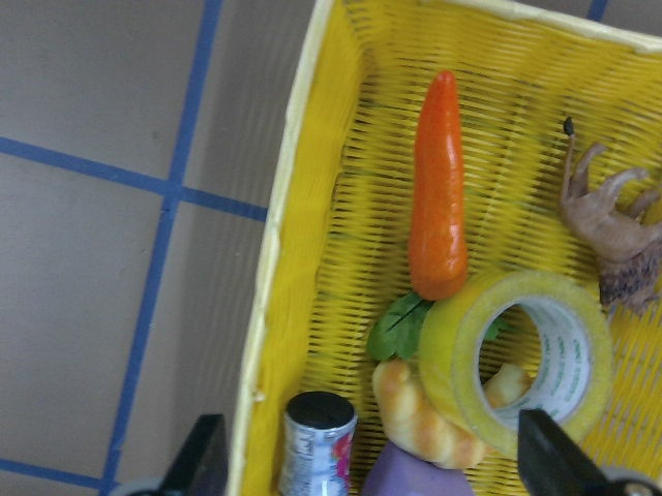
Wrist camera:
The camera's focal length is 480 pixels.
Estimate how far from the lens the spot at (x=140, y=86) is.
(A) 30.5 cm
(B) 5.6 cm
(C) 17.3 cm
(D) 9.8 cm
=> (A)
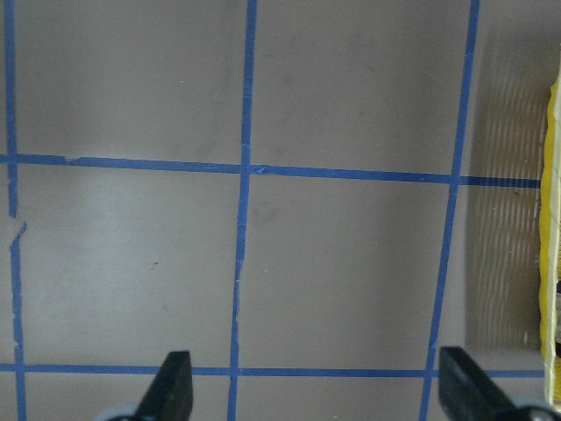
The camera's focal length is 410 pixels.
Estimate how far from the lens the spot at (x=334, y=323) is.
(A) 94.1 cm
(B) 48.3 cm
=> (B)
